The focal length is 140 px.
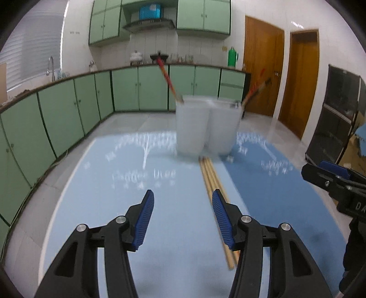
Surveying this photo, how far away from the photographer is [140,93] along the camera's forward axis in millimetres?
1925

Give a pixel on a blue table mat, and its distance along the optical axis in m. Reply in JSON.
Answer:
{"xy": [114, 206], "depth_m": 0.203}

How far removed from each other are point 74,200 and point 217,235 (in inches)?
10.08

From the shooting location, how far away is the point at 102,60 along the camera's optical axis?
1.97 meters

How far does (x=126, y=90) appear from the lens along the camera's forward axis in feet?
6.23

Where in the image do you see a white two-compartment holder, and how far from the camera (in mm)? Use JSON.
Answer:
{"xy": [207, 125], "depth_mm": 295}

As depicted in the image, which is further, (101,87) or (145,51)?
(145,51)

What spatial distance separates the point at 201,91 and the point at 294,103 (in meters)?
1.90

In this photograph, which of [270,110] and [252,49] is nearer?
[252,49]

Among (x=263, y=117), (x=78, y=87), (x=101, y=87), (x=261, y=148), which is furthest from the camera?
(x=263, y=117)

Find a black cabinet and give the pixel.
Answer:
[338,119]

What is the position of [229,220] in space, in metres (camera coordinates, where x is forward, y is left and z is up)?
(0.078, -0.029, -0.040)

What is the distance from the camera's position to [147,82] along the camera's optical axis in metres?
1.83

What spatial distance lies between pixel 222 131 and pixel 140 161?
0.20m

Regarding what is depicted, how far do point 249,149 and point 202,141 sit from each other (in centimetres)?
15.4

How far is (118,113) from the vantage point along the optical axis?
2.11 metres

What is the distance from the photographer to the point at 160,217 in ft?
0.65

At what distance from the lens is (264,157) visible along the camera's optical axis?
0.34 metres

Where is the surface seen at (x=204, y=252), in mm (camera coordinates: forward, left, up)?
(154, -29, -128)

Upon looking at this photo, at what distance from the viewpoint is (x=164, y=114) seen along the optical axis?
204.0 cm
